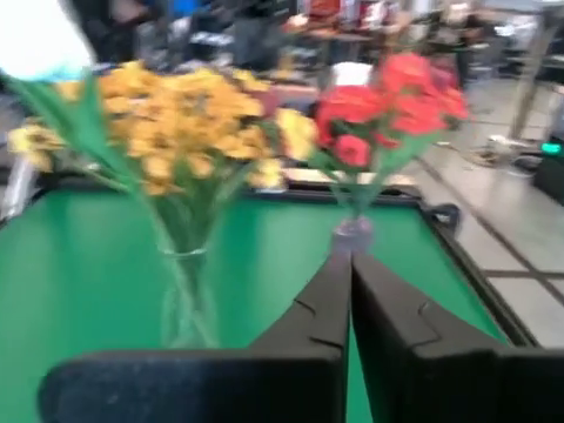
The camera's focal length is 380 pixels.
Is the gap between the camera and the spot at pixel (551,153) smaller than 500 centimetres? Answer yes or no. yes
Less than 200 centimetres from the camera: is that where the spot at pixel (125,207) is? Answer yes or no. yes
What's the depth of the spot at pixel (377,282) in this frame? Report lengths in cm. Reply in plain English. The camera is 8.3 centimetres from the spot at pixel (377,282).
